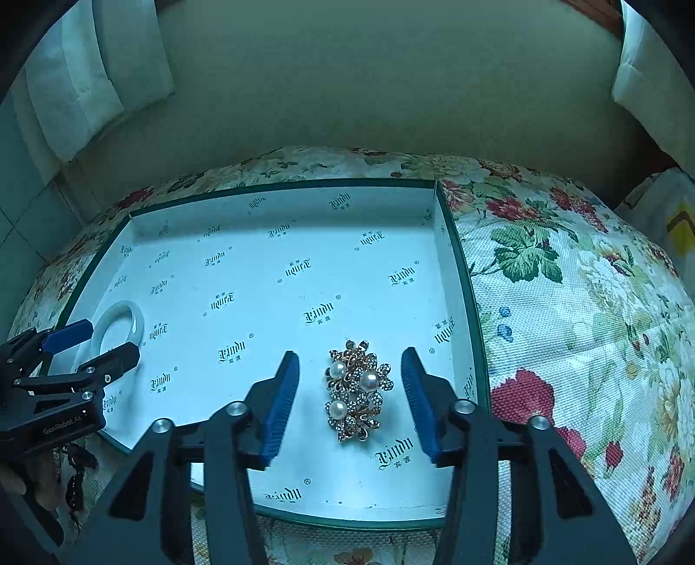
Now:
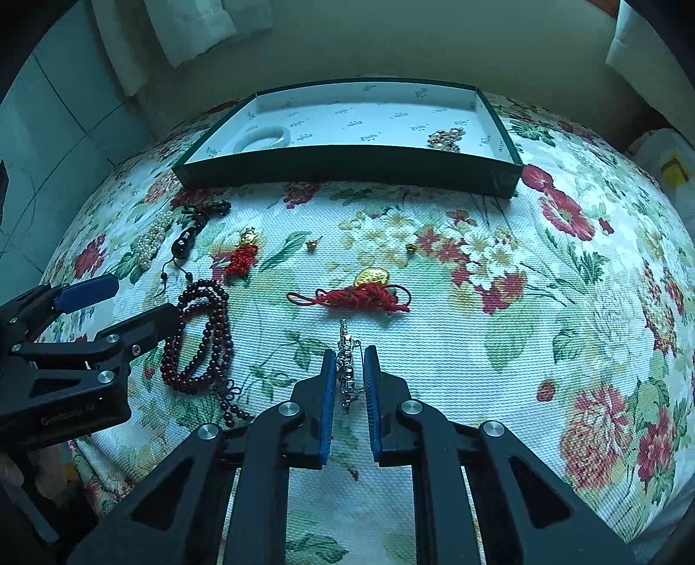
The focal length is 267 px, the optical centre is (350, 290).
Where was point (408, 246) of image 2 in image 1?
out of view
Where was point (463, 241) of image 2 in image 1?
out of view
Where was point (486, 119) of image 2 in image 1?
[451, 273]
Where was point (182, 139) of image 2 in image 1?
[78, 265]
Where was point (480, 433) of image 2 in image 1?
on the gripper
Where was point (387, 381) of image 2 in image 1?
on the gripper
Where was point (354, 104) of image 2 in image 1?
[238, 234]
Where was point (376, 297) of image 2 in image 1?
out of view
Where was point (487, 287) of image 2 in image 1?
out of view
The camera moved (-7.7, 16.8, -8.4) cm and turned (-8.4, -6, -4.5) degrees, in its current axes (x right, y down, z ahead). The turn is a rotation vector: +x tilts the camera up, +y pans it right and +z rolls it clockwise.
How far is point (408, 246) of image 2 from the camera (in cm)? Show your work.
Same point in image 1: out of view, so can't triangulate
Estimated depth ≈ 16.5 cm
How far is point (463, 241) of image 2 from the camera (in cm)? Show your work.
Same point in image 1: out of view, so can't triangulate
Estimated depth ≈ 16.6 cm
